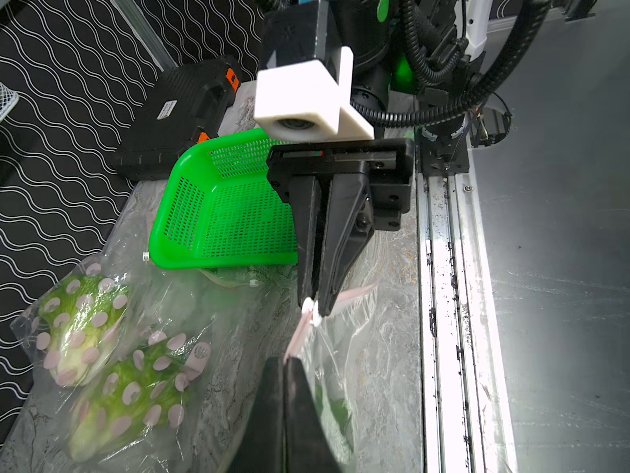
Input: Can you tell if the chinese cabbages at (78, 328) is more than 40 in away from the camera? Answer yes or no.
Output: No
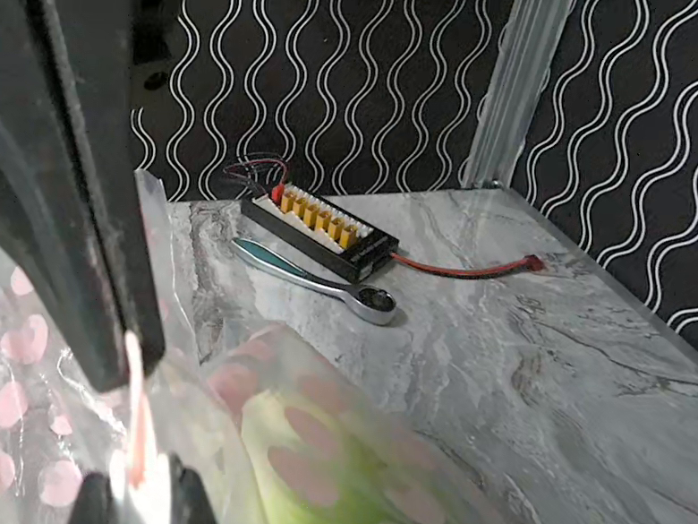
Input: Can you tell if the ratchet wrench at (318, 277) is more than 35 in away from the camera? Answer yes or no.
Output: No
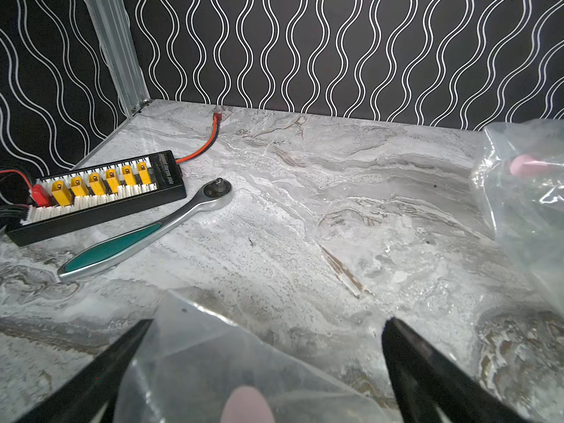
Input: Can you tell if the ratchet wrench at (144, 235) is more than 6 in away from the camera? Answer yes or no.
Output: Yes
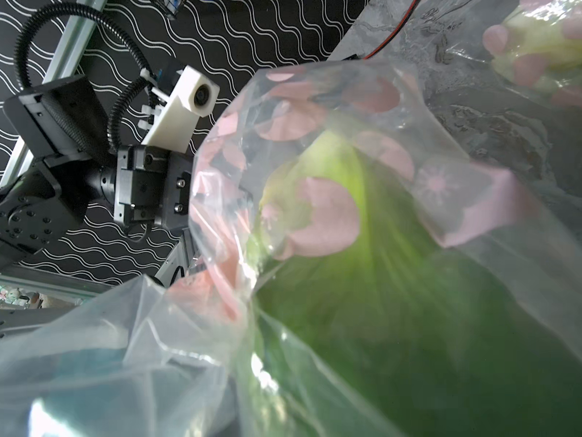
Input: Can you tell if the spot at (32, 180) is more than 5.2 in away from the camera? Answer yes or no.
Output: Yes
